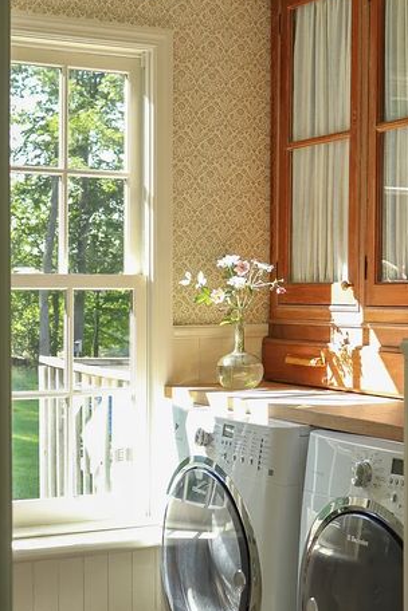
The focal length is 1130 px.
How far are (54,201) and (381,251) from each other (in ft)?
3.77

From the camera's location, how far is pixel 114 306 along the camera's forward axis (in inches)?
159

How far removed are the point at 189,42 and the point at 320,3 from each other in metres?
0.49

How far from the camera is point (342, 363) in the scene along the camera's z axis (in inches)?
150

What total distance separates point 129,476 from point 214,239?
92 cm

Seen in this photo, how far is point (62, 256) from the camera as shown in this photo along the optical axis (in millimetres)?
3942

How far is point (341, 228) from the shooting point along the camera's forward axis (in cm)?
387

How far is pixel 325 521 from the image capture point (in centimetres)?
283

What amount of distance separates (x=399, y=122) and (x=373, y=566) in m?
1.53

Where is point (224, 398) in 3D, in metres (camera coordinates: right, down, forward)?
(0.07, 0.30, 3.57)

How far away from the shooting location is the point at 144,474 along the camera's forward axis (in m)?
4.04

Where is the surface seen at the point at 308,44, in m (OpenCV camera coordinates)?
(0.37, -0.94, 4.07)

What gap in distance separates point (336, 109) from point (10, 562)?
2.77m

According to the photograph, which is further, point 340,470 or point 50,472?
point 50,472

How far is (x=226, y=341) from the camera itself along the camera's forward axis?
4.18 m

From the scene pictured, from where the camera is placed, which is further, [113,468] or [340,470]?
[113,468]

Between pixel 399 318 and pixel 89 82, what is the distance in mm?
1394

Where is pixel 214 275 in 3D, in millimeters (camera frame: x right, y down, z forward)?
(37, -111, 4156)

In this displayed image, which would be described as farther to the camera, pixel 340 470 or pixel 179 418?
pixel 179 418

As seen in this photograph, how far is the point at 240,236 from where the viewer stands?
4221 mm

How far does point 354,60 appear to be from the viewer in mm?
3768
